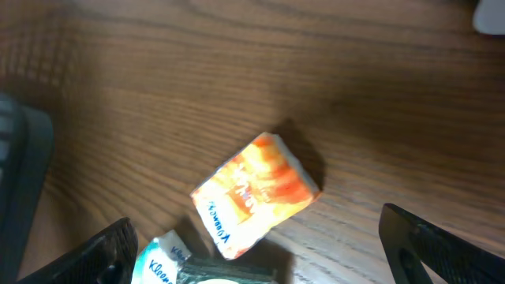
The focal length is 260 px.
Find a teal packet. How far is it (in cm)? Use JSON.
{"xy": [166, 253], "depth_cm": 18.6}
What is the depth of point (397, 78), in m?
0.157
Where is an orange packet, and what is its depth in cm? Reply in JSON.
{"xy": [260, 188], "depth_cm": 15.5}
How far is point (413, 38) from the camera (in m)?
0.155
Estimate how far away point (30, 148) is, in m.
0.298
